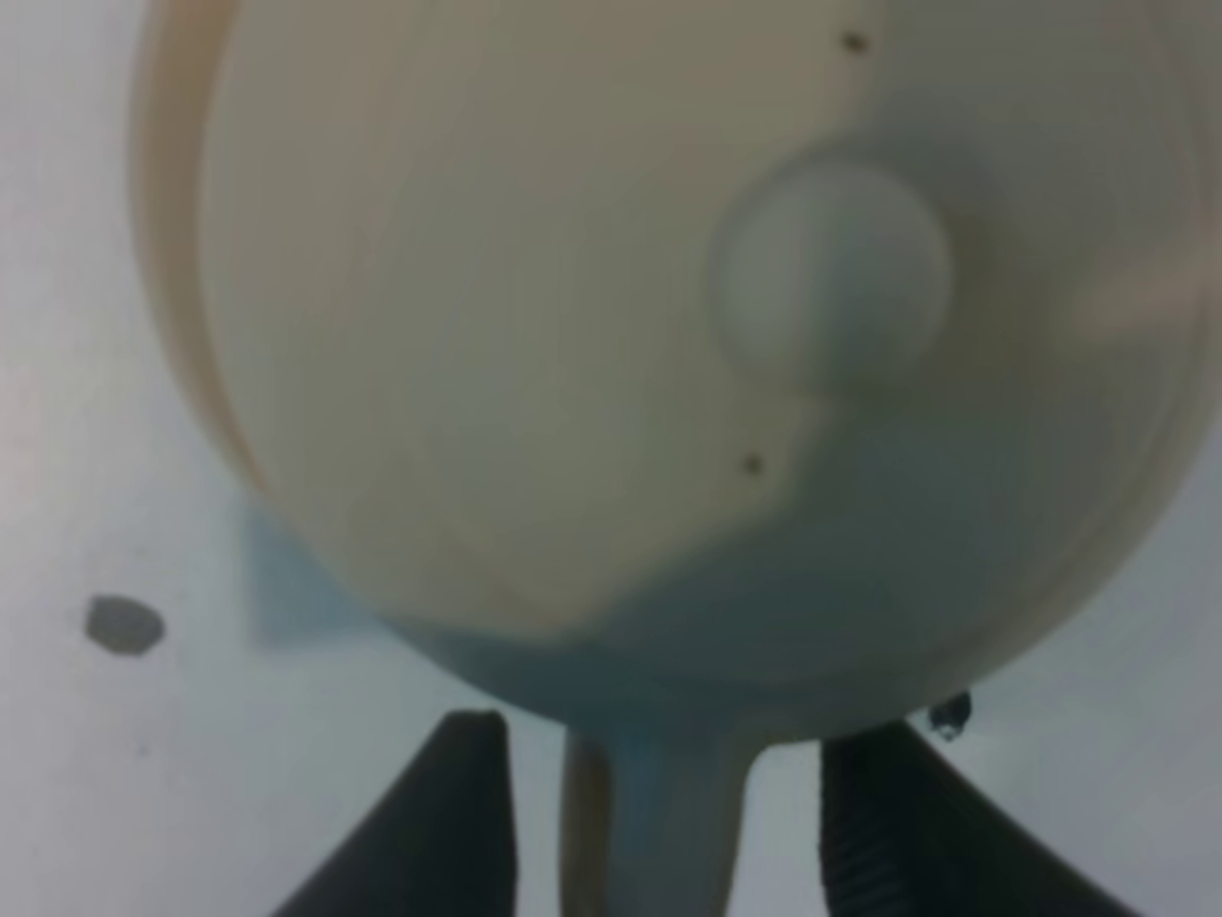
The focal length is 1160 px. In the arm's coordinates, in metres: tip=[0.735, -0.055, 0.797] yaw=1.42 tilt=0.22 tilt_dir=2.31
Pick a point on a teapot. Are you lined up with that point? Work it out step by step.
Teapot: at (571, 342)
Going straight down, the gripper lands at: (581, 608)
Gap right in the image: about -0.011 m
Gap up in the image: about 0.045 m
Image right, in the arm's axes = (cos(yaw), sin(yaw)) = (cos(1.42), sin(1.42)) = (0.150, 0.989)
Image up, in the arm's axes = (-sin(yaw), cos(yaw)) = (-0.989, 0.150)
Move = gap right * image right + gap up * image up = -0.011 * (0.150, 0.989) + 0.045 * (-0.989, 0.150) = (-0.046, -0.004) m
New position = tip + move = (0.735, -0.055) + (-0.046, -0.004) = (0.689, -0.059) m
Distance to move = sqrt((-0.046)^2 + (-0.004)^2) = 0.046 m
Lined up (within 0.02 m)? 0.046 >= 0.02, so no
